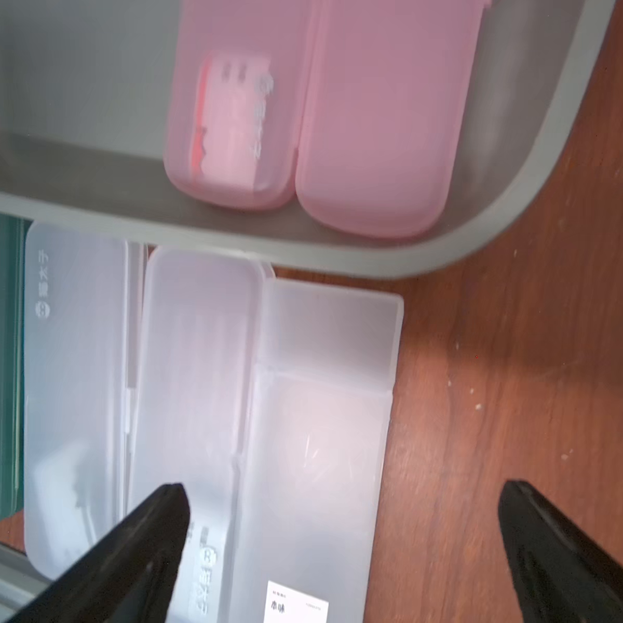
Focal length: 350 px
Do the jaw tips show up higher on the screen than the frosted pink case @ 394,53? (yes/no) No.
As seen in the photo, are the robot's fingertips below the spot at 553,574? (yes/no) No.
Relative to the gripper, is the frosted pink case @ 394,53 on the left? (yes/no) No
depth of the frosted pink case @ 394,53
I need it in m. Roughly 0.154 metres.
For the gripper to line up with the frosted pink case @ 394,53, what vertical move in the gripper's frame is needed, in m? Target offset 0.113 metres up.
